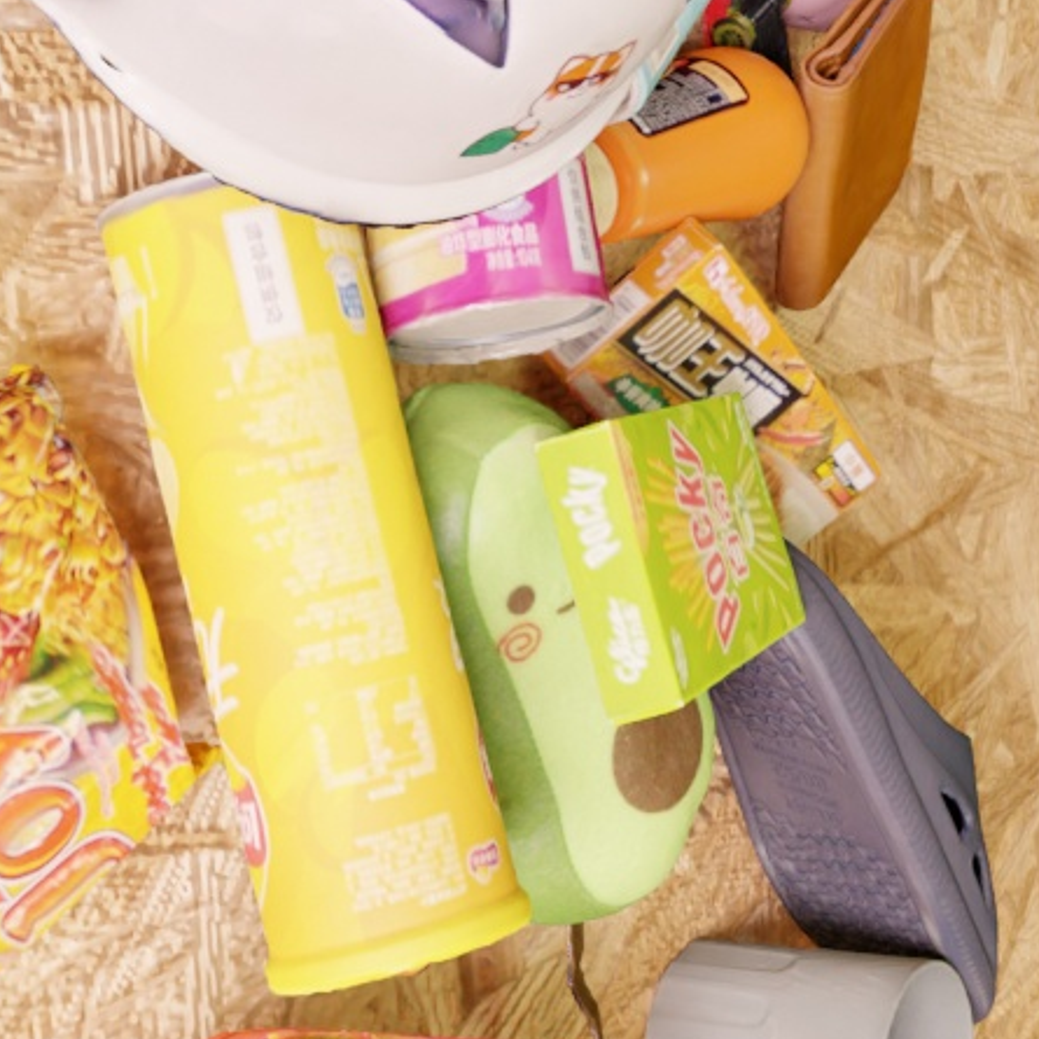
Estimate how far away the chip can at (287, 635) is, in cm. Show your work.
Edge pixels: (204, 174), (391, 978)
Real span parallel to the image plane: about 22.2 cm
Span in the image = sqrt((391 - 204)^2 + (978 - 174)^2) = 825 px
Focal length: about 2140 px
Distance = focal length * real span / span in the image = 2140 * 22.2 / 825 = 57.6 cm
